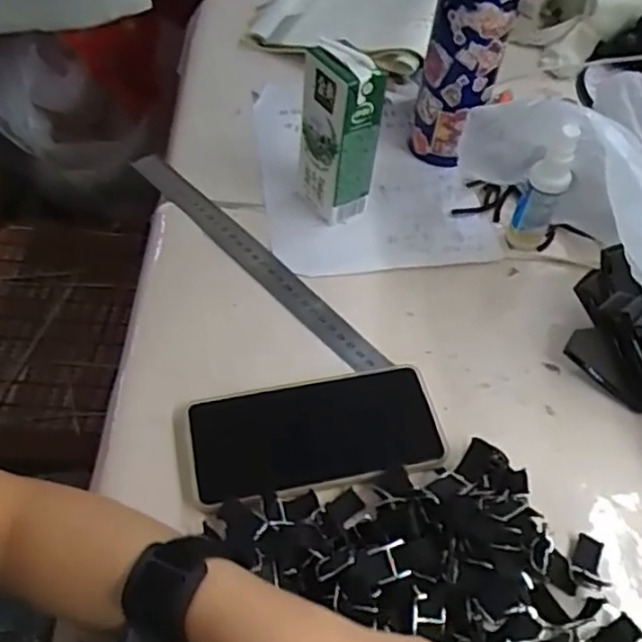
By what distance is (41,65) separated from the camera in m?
1.067

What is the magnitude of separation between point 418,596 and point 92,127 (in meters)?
0.967

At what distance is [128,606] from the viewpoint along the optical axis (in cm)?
32.2

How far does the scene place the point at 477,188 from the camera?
0.590 meters

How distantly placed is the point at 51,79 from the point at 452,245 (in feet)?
2.708

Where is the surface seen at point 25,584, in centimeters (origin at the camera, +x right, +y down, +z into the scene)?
(-14.9, 13.3, 33.5)

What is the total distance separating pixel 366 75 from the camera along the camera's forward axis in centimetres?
46.5

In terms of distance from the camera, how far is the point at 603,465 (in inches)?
17.47

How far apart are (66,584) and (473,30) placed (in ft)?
1.531

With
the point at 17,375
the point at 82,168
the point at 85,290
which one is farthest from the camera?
the point at 82,168

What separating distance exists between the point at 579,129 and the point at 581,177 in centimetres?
5.2

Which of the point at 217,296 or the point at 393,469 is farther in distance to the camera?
the point at 217,296

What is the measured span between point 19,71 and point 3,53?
0.110ft

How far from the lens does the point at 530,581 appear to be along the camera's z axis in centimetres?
38.2

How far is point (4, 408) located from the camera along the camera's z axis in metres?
0.699

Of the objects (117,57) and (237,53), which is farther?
(117,57)

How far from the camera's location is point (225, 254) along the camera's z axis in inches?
20.90

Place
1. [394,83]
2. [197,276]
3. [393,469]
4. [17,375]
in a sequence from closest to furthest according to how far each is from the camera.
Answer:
[393,469] < [197,276] < [394,83] < [17,375]

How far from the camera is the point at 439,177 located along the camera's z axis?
0.609 metres

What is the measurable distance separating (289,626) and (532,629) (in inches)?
6.30

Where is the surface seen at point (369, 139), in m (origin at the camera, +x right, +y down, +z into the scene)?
(0.037, -0.140, 0.511)

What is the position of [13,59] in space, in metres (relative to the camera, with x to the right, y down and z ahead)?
(-0.475, -0.403, 1.024)

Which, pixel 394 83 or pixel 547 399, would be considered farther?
pixel 394 83
